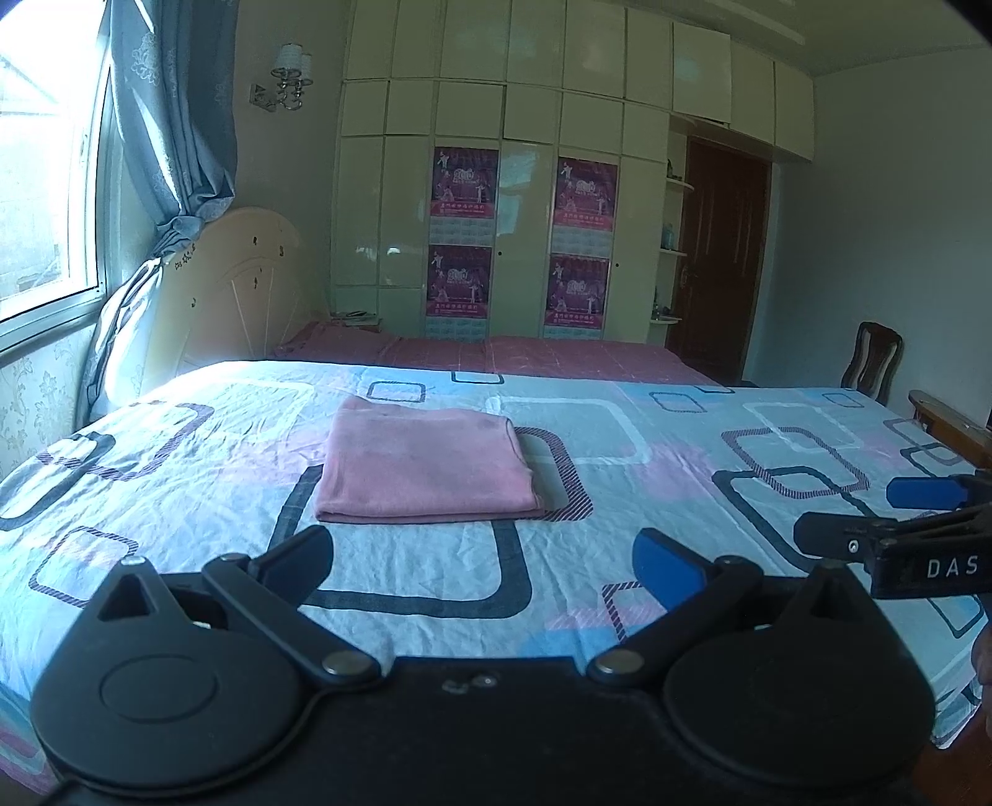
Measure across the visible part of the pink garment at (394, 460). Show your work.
Real span ≈ 22.8 cm
Edges: (325, 459), (524, 462)
Apparent span = √((524 − 325)² + (462 − 459)²) = 199 px
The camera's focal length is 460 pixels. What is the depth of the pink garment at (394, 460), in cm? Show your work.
Distance = focal length × real span ÷ apparent span = 460 × 22.8 ÷ 199 = 52.7 cm
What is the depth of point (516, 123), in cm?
231.6
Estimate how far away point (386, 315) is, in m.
2.76
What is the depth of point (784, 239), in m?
2.91
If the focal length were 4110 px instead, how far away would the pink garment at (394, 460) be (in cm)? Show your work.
Distance = focal length × real span ÷ apparent span = 4110 × 22.8 ÷ 199 = 470.9 cm
